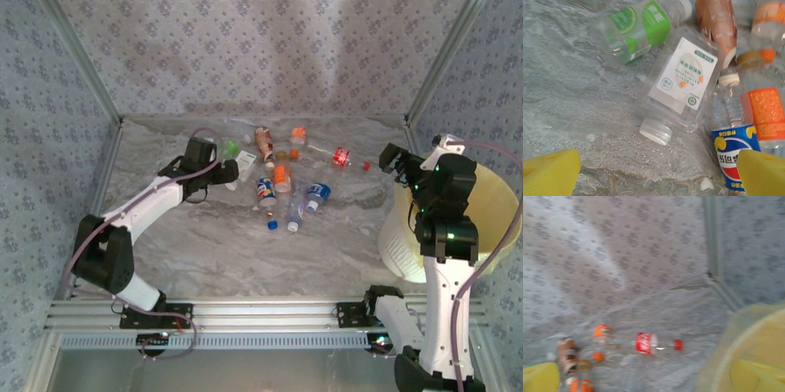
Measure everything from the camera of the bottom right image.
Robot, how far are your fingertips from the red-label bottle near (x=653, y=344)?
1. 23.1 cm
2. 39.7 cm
2

